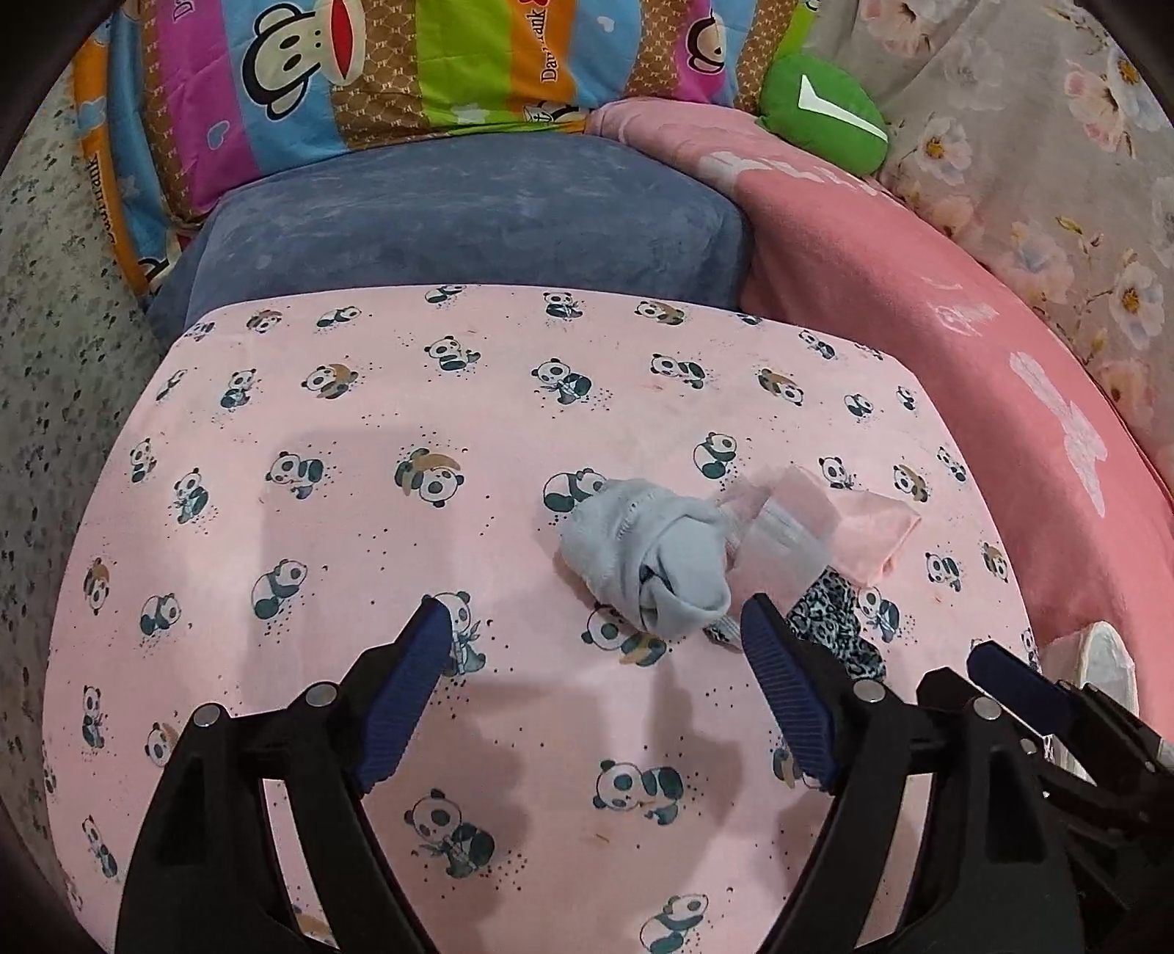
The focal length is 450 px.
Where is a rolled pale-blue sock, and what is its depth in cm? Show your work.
Pixel: (654, 558)
Edge pixels: (560, 530), (727, 583)
Size in the image = sqrt((727 - 560)^2 + (583 - 530)^2) = 175 px
True size ≈ 6.4 cm
Distance from the camera = focal length * true size / size in the image = 450 * 6.4 / 175 = 16.5 cm
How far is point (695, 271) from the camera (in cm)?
56.3
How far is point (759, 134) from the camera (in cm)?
70.0
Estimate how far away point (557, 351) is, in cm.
26.5
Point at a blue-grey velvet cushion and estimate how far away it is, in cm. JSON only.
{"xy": [469, 213], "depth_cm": 38.5}
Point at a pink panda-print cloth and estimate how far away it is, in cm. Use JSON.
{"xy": [367, 514], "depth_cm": 18.8}
